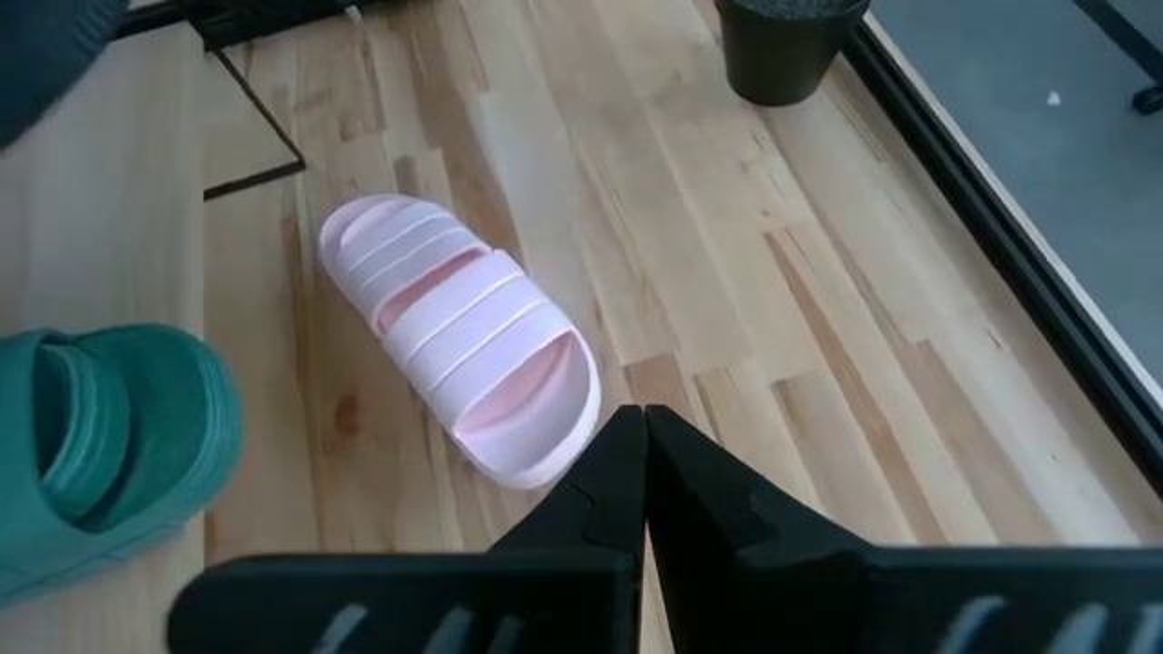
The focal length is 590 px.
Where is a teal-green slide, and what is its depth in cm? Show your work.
Location: (119, 396)
Opposite edges: (121, 327), (121, 560)
Size in the image = 560 - 327 = 233 px
Real size ≈ 9.7 cm
Distance from the camera = focal length × real size / size in the image = 590 × 9.7 / 233 = 24.6 cm
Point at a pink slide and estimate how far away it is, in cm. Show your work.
Location: (482, 342)
Opposite edges: (406, 375), (529, 279)
Size in the image = √((529 - 406)² + (375 - 279)²) = 156 px
Real size ≈ 9.3 cm
Distance from the camera = focal length × real size / size in the image = 590 × 9.3 / 156 = 35.2 cm
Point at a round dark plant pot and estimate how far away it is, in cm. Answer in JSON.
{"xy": [785, 35], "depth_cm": 43.5}
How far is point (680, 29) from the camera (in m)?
0.569
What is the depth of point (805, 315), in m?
0.427
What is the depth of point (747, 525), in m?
0.064
